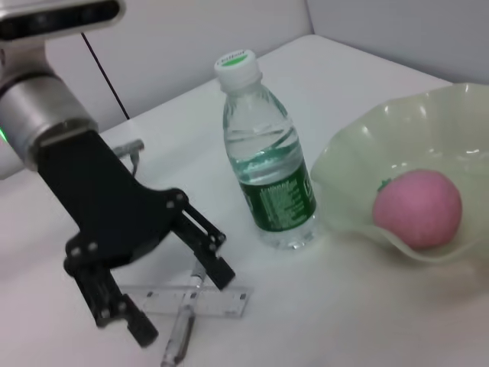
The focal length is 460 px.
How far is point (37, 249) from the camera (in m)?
0.543
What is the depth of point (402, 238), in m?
0.352
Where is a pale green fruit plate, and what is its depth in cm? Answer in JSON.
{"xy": [437, 129], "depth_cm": 44.3}
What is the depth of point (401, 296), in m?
0.347
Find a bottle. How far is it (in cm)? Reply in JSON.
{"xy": [263, 149], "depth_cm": 35.7}
